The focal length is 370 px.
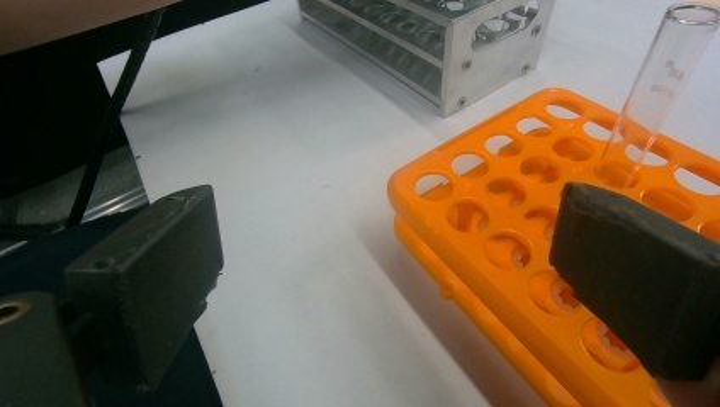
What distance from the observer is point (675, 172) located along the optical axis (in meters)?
0.16

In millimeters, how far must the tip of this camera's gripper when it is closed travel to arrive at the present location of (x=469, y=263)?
51

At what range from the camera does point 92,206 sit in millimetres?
1151

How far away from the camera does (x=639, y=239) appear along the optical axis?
0.223ft

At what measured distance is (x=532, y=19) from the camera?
10.45 inches

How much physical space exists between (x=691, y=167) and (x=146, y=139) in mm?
358

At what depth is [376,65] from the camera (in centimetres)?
33.9

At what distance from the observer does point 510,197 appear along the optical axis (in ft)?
0.55

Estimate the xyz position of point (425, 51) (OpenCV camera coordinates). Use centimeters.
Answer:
(4.7, -10.8, 26.1)

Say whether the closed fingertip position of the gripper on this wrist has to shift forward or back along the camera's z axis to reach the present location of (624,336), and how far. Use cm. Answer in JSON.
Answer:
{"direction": "back", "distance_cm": 4.0}

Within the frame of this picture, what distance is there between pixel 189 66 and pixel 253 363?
0.32 metres

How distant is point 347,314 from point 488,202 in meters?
0.09

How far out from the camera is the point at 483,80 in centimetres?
27.6

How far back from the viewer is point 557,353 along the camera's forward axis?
12.1 cm

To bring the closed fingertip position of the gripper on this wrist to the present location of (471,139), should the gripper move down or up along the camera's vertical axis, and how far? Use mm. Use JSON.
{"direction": "up", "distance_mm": 39}

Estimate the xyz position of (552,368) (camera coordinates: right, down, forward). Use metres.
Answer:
(0.065, 0.056, 0.124)

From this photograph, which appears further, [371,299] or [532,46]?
[532,46]

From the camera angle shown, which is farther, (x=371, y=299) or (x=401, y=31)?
(x=401, y=31)

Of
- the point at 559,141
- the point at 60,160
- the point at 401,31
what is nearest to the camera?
the point at 559,141

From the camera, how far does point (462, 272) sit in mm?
149

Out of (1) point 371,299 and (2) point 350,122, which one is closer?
(1) point 371,299

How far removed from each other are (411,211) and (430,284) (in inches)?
1.95

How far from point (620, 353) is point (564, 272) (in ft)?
0.19

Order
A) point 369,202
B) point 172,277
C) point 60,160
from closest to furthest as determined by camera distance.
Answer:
point 172,277, point 369,202, point 60,160

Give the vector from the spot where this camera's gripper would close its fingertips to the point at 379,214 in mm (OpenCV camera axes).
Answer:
(3, 0, 116)

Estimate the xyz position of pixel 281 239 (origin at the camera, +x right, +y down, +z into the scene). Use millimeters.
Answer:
(-48, 22, 224)

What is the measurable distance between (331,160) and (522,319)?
0.17 m
